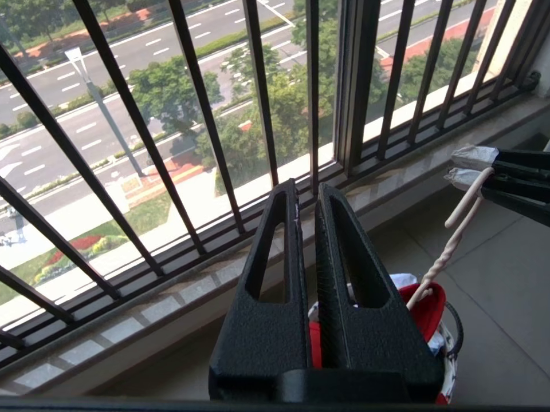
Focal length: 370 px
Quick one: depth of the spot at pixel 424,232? 1.44 meters.
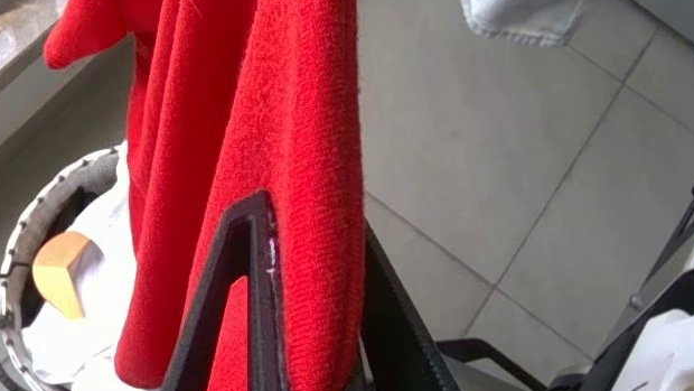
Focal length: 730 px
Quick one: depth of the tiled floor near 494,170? 1.62 meters.
